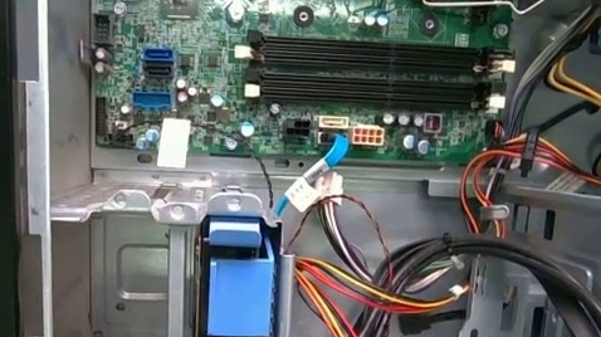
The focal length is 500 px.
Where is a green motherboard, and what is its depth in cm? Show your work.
Position in the image: (260, 27)
Edge pixels: (94, 37), (508, 37)
Span in pixels = 508 - 94 = 414 px
True span ≈ 24.3 cm
Depth = focal length · true span / span in pixels = 500 · 24.3 / 414 = 29.3 cm
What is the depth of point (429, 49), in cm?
29.0
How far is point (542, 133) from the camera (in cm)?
31.6
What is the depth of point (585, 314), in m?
0.220
